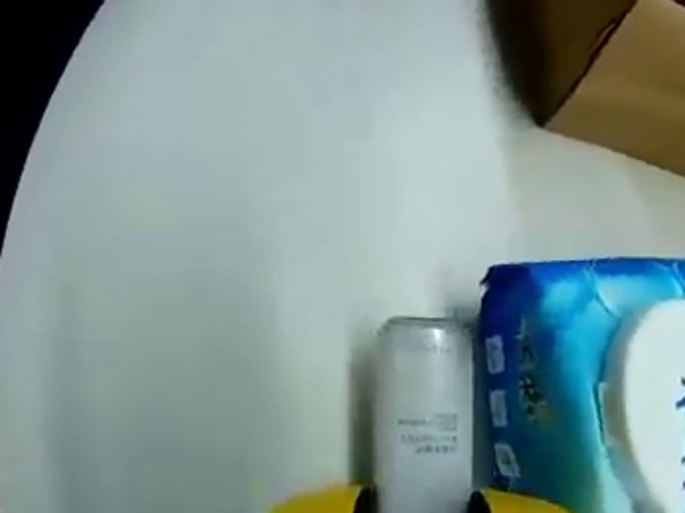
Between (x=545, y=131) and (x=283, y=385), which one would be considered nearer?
(x=283, y=385)

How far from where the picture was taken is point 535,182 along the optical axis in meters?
0.173

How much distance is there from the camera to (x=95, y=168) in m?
0.177

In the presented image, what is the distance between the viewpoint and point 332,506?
0.089 metres

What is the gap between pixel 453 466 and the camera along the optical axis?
9.8 centimetres

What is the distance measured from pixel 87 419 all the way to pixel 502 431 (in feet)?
0.522

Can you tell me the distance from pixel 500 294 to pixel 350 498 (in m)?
0.074

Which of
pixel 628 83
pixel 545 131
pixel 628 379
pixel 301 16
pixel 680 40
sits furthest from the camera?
pixel 301 16

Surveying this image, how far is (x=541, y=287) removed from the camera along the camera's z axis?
0.100 meters

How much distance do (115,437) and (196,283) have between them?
0.231ft

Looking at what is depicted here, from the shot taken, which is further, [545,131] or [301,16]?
[301,16]

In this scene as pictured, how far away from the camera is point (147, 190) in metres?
0.172

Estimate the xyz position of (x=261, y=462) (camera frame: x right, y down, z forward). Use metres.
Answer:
(-0.031, 0.072, 0.134)

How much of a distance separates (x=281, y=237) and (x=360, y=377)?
62 millimetres

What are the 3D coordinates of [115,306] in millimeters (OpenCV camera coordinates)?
(-95, 18, 154)

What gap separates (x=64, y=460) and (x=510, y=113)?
260mm

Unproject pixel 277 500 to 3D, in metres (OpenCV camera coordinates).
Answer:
(-0.026, 0.085, 0.129)

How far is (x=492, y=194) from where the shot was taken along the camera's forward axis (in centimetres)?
17.0

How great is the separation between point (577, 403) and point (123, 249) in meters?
0.175

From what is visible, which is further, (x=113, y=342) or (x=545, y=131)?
(x=545, y=131)

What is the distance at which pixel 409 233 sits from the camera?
0.163 m

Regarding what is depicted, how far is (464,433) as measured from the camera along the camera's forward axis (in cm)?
10.4

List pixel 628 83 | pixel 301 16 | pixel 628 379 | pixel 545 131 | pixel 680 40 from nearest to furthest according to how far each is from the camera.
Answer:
pixel 628 379 → pixel 680 40 → pixel 628 83 → pixel 545 131 → pixel 301 16
